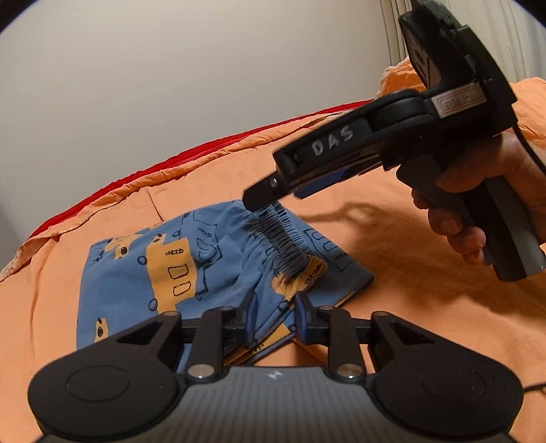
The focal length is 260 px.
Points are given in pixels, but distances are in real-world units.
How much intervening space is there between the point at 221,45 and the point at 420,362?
1575 mm

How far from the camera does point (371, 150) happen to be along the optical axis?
108 mm

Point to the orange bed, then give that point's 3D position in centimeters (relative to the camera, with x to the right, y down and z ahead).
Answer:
(410, 259), at (11.5, 1.9, 19.5)

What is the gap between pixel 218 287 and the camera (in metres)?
0.186

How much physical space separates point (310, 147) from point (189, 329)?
0.308 ft

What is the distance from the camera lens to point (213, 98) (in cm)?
126.5

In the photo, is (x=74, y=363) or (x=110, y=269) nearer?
(x=74, y=363)

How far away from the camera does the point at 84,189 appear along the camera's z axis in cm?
108.4

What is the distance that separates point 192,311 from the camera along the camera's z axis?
0.581 ft

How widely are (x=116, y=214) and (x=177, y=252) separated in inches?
10.34

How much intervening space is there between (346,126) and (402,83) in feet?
1.805

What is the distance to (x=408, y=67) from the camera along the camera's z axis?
43.2 centimetres

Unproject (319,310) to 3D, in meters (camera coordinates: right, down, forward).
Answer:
(0.019, 0.031, 0.103)

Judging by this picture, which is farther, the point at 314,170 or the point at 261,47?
the point at 261,47

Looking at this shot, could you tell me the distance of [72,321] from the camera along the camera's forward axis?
7.78 inches

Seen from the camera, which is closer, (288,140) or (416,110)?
(416,110)

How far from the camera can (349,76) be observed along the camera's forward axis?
1667 millimetres

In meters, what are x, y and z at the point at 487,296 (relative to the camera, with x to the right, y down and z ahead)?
(0.168, 0.046, 0.145)
